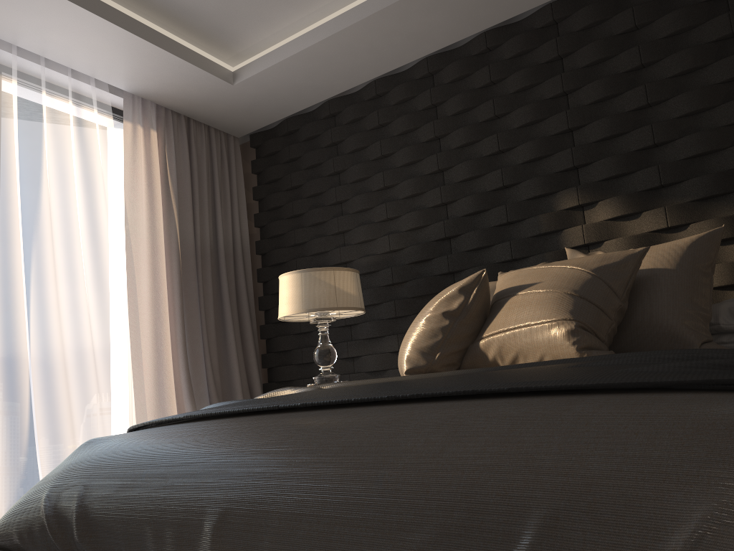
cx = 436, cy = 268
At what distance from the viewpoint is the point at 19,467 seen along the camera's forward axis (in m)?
2.94

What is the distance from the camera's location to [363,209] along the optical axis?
3.92m

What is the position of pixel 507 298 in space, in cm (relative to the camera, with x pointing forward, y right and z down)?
(222, 25, 10)

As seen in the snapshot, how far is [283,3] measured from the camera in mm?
3397

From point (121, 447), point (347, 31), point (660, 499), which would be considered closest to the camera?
point (660, 499)

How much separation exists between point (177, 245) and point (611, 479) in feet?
11.8

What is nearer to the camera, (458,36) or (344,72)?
(458,36)

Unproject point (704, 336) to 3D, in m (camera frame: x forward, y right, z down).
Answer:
(2.12, 0.90, 0.22)

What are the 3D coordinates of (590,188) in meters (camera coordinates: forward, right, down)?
(3.10, 0.76, -0.40)

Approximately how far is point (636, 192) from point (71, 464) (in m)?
2.47

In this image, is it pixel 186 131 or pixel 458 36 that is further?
pixel 186 131

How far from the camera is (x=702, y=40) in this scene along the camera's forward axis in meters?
2.87

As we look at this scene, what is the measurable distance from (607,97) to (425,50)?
1158mm

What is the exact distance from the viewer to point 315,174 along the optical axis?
13.9 feet

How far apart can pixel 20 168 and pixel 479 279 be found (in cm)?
254

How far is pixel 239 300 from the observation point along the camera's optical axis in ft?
14.3

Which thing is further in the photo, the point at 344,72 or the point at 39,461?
the point at 344,72

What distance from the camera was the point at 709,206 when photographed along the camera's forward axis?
2804 millimetres

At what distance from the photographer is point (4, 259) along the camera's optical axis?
3.04m

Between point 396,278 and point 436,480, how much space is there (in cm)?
282

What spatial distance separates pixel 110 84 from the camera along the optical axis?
12.1 feet

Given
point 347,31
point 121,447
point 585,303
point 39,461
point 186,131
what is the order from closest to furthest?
point 121,447 → point 585,303 → point 39,461 → point 347,31 → point 186,131

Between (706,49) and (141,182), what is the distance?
3.17 m
